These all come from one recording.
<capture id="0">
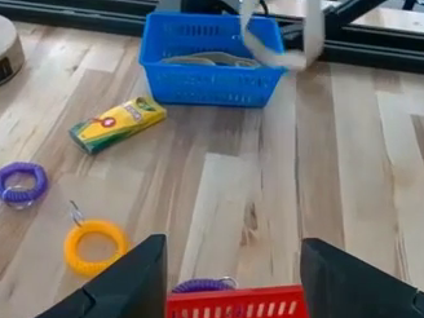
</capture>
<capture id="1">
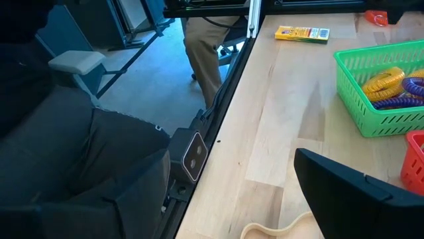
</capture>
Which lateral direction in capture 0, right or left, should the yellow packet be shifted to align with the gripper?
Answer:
right
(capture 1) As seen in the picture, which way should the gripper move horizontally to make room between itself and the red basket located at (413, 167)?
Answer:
left
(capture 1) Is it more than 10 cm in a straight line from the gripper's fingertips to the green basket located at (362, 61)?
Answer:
yes
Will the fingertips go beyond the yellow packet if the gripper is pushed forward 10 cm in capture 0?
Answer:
no
